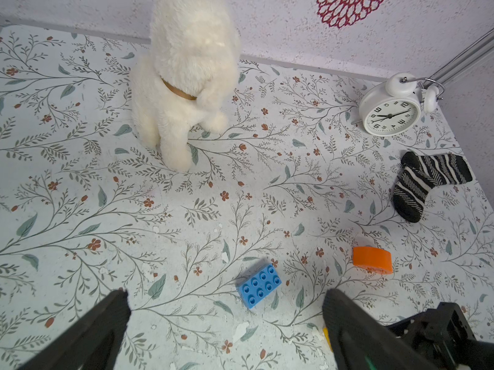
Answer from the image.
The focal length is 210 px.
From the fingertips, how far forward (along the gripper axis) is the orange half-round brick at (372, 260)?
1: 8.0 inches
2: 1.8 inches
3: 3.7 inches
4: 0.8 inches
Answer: 1
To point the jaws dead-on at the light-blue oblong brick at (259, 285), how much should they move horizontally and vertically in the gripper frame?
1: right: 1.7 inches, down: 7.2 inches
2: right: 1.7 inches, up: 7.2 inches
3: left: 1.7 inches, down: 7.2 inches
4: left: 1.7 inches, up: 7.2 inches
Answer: 1
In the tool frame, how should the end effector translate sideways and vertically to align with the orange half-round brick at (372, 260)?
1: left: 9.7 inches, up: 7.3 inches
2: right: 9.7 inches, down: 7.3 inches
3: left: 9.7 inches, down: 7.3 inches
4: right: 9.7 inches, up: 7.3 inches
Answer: 2
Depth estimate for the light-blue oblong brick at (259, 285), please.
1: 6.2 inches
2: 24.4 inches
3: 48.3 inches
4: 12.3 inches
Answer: 4
